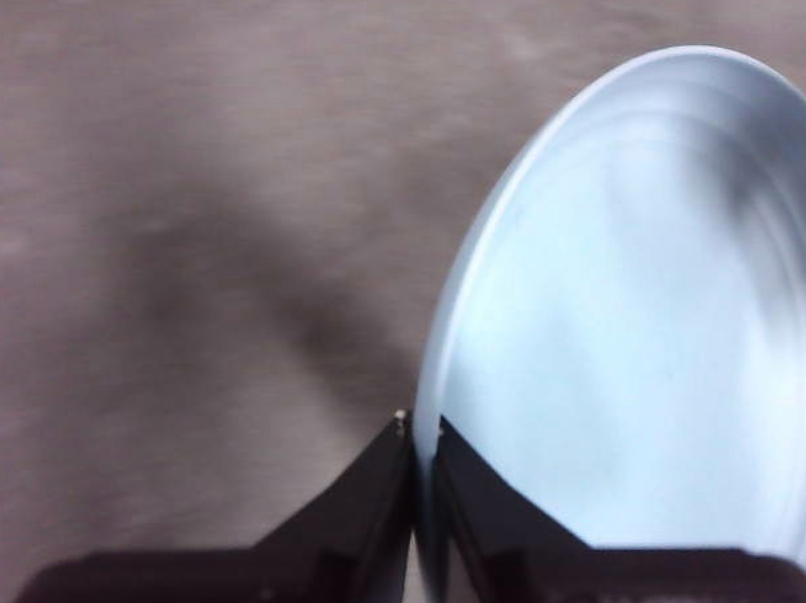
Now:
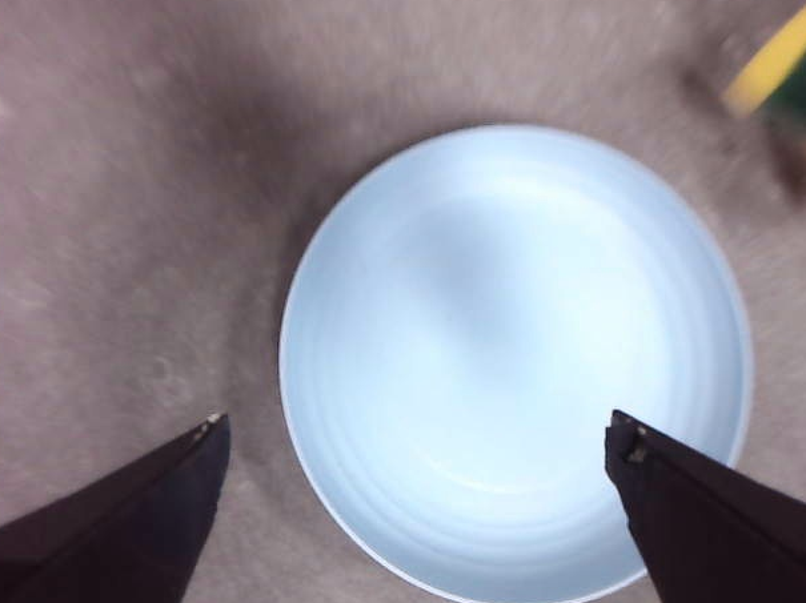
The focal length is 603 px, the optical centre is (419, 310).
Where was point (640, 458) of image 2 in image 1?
on the gripper
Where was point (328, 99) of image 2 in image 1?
[320, 245]
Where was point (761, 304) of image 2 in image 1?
hidden
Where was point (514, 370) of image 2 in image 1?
hidden
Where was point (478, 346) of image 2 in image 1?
hidden
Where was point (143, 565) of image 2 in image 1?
on the gripper
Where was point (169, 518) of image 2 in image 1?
on the gripper
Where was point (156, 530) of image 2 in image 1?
on the gripper
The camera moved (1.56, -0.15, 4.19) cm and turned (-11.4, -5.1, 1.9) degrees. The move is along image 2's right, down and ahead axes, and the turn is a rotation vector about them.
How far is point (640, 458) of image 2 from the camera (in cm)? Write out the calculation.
Match in image 1: it moves with the camera, so can't triangulate
Depth by eye ~ 11.7 cm
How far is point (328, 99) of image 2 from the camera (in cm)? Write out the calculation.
Match in image 1: (320, 245)
Lens distortion: small
Corrected for the turn = (320, 245) rotated by (11.4, 5.1, -1.9) degrees = (367, 123)
Parallax in x = 367 - 328 = 39 px
Pixels from centre = 367 - 419 = -52 px
Depth = (focal length * move right - pixels from centre * move ahead) / parallax = (603 * 1.56 - (-52) * 4.19) / 39 = (940.68 - (-217.88)) / 39 = 1158.56 / 39 = 29.7 cm
